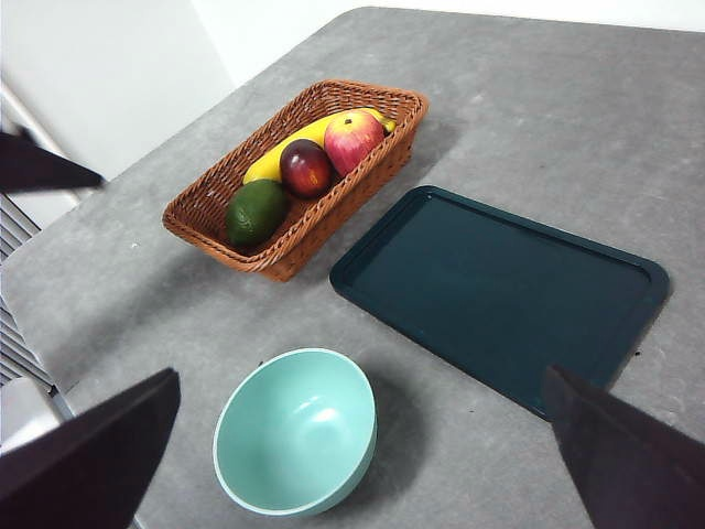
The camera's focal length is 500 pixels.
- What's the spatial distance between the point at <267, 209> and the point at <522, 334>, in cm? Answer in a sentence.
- The real-world distance between the point at <267, 209> and the point at <522, 334> is approximately 29.5cm.
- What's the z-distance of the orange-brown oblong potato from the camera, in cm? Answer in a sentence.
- No orange-brown oblong potato in view, so I can't say.
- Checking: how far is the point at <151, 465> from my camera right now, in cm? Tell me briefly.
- The point at <151, 465> appears at a camera distance of 10.9cm.
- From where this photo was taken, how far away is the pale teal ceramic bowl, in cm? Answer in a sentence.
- The z-distance from the camera to the pale teal ceramic bowl is 39.7cm.
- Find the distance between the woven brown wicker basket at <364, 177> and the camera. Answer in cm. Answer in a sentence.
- The distance from the camera to the woven brown wicker basket at <364, 177> is 51.2cm.
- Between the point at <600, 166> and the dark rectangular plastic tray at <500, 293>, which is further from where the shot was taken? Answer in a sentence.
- As for the dark rectangular plastic tray at <500, 293> and the point at <600, 166>, the farther away is the point at <600, 166>.
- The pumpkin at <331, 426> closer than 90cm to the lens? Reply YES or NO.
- I can't find the pumpkin in this picture.
